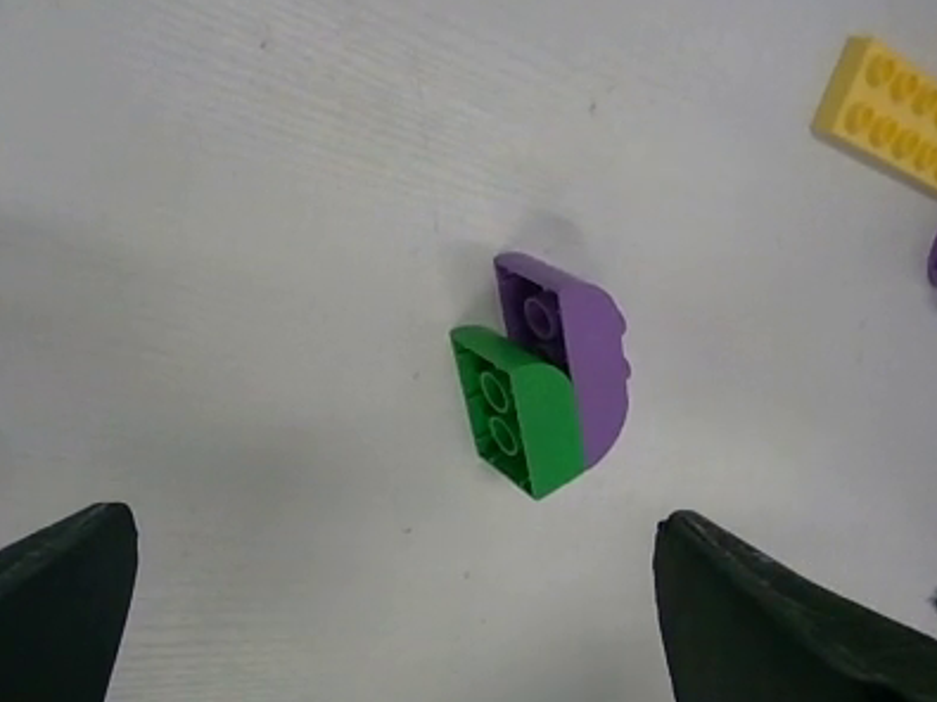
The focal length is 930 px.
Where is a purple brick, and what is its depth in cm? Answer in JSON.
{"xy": [565, 318], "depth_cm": 25.1}
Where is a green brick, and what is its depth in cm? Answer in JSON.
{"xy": [523, 413], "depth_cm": 25.7}
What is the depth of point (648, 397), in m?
0.329
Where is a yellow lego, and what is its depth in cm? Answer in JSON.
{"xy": [888, 110], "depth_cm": 31.8}
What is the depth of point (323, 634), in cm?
29.6
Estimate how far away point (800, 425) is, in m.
0.388
